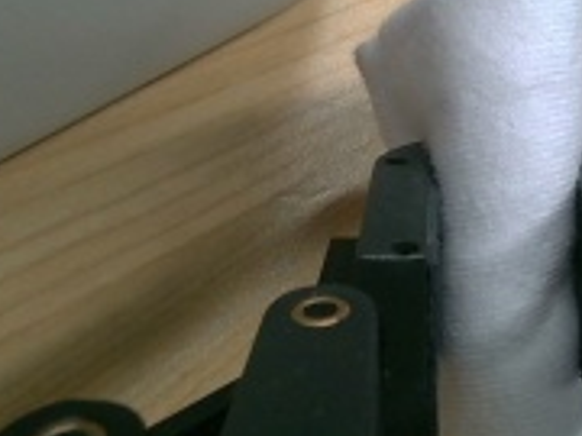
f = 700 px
Input: How much deeper does the cloth at <506, 66> sit in the image than the surface at <334, 347> (cm)?
Output: 2.1
Input: Does the surface at <321, 318> sit beyond the 19 cm mark from the camera? (Y/N)
Output: N
Input: distance camera the surface at <480, 85>
Answer in cm.
Output: 9.2
Input: Compute the depth of the surface at <538, 418> in camera coordinates. Answer in cm.
Output: 9.5
Input: Please give distance of the surface at <428, 201> from the surface at <321, 318>. Answer in cm.
Output: 2.4
